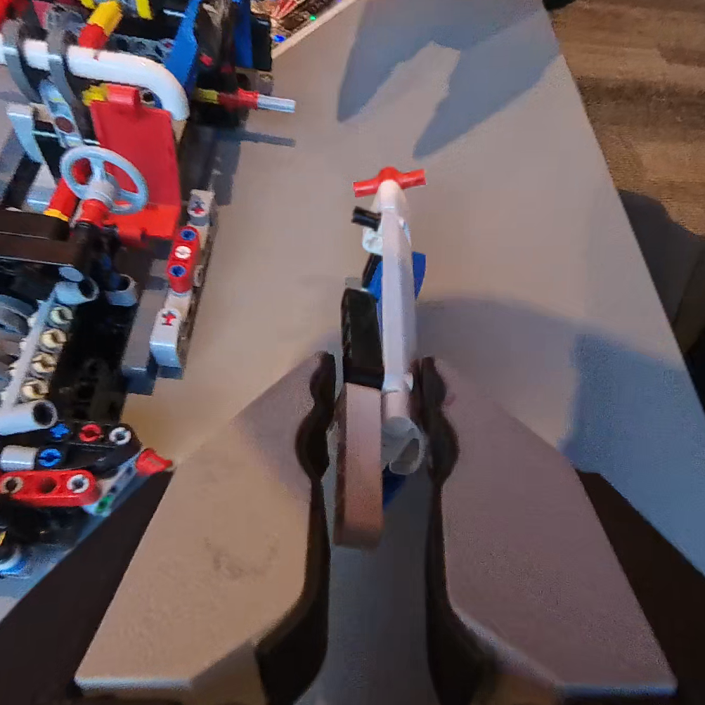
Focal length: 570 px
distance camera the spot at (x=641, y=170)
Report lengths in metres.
About 1.377m.
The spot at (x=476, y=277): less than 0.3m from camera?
Yes
